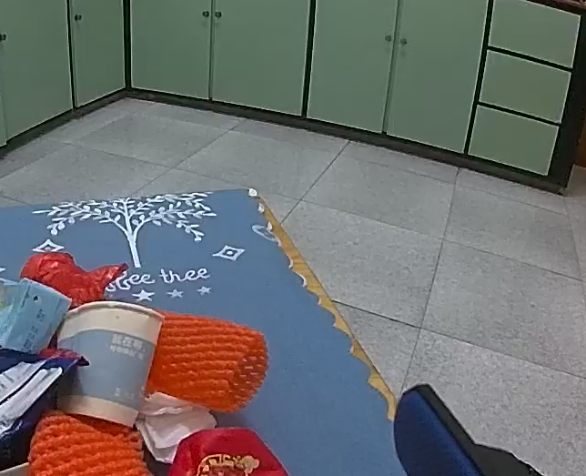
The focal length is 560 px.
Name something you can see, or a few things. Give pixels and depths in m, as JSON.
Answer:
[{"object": "small carton", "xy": [17, 311], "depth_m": 0.334}, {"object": "paper cup", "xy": [113, 362], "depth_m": 0.325}]

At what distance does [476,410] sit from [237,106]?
6.141 ft

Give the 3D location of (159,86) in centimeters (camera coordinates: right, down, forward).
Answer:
(-64.5, -76.2, 266.1)

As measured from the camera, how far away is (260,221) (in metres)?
0.645

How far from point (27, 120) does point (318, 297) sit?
195.1 centimetres

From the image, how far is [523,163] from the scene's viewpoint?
87.68 inches

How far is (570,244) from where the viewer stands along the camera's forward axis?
6.074 ft

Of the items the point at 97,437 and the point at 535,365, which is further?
the point at 535,365

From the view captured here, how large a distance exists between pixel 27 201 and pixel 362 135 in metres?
1.435

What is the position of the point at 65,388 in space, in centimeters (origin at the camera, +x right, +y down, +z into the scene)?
(-13.7, 9.3, 31.4)

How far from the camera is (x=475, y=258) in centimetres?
168.8

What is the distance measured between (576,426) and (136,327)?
44.57 inches

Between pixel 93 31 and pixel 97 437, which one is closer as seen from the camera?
pixel 97 437

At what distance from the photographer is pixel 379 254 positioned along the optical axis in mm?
1638

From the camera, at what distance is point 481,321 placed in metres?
1.404

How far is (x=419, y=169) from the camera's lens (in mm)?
2244

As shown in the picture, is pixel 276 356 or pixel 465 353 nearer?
pixel 276 356

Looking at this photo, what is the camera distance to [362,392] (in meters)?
0.433
